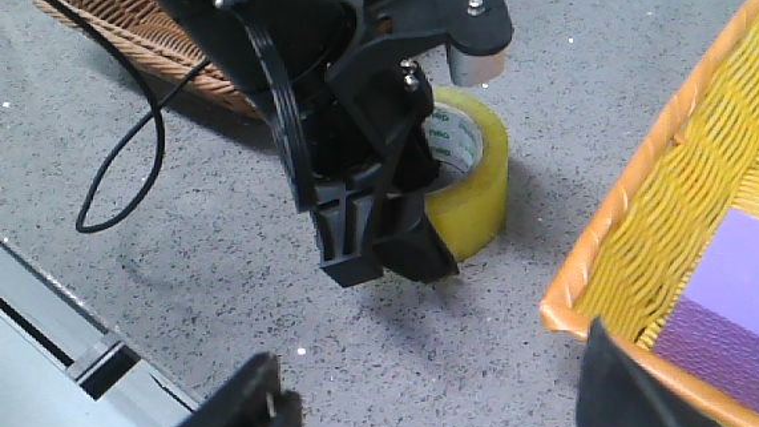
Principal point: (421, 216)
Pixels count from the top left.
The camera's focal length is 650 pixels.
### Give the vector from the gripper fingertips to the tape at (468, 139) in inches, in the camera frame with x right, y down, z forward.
1.0, -3.1, 11.1

